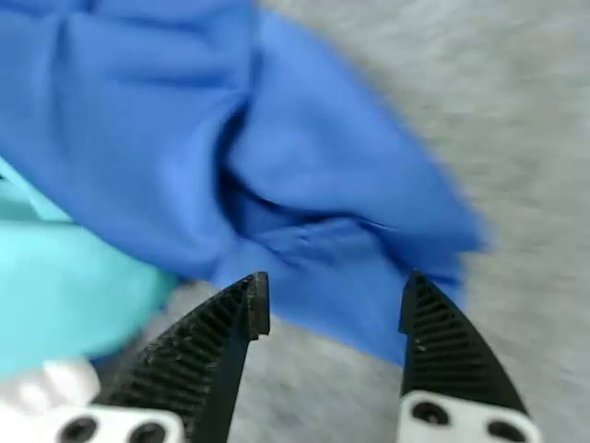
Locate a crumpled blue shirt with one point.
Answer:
[304, 166]

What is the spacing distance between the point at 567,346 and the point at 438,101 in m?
0.121

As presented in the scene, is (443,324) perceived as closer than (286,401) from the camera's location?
Yes

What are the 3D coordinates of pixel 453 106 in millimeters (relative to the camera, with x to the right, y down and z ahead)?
(67, -43, 166)

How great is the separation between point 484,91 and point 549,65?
2.6 centimetres

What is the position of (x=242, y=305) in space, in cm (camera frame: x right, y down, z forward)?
(-1.1, 2.4, 11.4)

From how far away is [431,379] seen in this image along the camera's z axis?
0.087 metres

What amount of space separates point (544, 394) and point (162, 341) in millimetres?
178

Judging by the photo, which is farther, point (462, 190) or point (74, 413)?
point (462, 190)

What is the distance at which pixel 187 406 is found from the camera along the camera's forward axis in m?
0.080

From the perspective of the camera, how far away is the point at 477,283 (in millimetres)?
178

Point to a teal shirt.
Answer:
(64, 287)

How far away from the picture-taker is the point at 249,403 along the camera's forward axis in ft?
0.600

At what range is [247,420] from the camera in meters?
0.184

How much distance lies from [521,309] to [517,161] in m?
0.064

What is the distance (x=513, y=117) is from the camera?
16.6 centimetres

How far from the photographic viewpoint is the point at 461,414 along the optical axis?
0.244 feet

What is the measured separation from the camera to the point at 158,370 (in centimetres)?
8.9

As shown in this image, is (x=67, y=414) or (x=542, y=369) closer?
(x=67, y=414)
